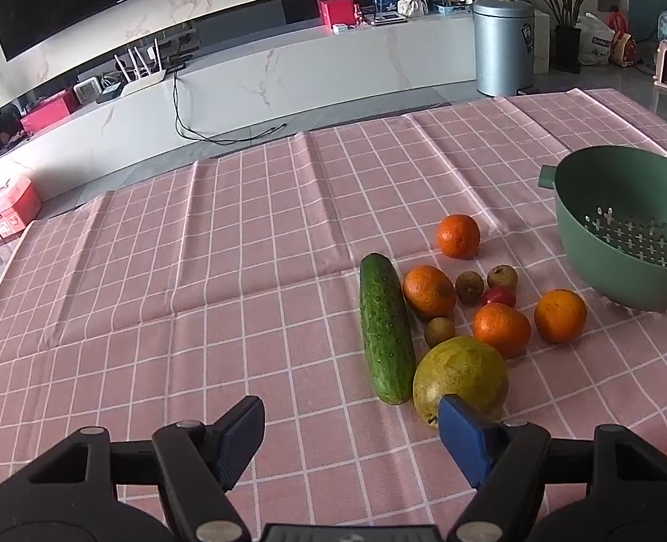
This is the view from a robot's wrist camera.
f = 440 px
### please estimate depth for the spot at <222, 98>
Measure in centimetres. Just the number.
166.0

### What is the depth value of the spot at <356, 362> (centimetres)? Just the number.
35.6

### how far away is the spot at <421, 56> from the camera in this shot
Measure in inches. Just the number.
66.3

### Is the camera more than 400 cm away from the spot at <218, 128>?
no

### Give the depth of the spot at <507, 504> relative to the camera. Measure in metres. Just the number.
0.064

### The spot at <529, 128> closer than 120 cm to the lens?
yes

